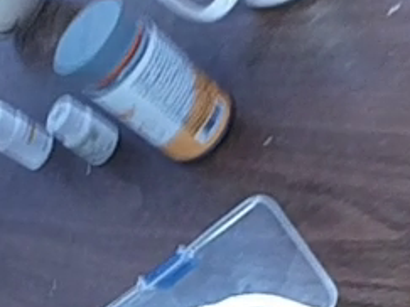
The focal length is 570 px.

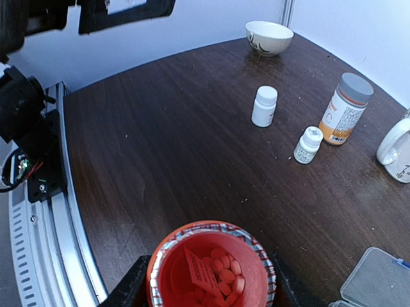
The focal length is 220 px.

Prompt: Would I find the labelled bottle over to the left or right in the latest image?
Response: right

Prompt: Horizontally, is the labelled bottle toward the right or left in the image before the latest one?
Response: left

